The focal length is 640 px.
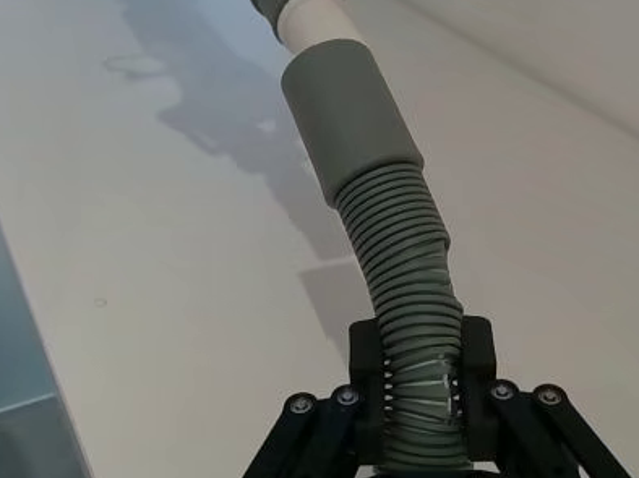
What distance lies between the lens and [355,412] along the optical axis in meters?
0.15

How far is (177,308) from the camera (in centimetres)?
29.5

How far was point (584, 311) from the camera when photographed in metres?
0.31

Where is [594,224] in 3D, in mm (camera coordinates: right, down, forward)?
(175, -10, 388)

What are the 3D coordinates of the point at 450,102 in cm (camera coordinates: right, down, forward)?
(11.2, -11.6, 53.9)

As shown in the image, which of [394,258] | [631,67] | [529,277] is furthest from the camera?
[631,67]

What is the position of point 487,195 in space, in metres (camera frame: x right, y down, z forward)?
(0.111, -0.029, 0.414)

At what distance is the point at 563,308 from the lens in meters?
0.31

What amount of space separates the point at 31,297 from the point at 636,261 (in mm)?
315

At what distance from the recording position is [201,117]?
0.44 m

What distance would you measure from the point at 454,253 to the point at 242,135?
0.540 feet

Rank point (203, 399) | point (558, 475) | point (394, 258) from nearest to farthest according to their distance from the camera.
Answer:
point (558, 475), point (394, 258), point (203, 399)

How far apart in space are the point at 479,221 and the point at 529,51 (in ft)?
1.07

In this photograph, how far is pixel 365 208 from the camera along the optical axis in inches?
7.02

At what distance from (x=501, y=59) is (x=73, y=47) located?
0.40 meters

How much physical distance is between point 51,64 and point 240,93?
0.439 feet

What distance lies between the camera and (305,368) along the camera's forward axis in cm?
27.0

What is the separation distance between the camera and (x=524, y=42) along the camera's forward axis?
25.01 inches

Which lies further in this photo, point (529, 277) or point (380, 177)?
point (529, 277)

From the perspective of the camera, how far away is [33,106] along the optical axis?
0.43 meters

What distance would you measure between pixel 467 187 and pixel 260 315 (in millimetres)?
191

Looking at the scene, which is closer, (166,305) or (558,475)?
(558,475)

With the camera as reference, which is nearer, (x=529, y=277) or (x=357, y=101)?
(x=357, y=101)
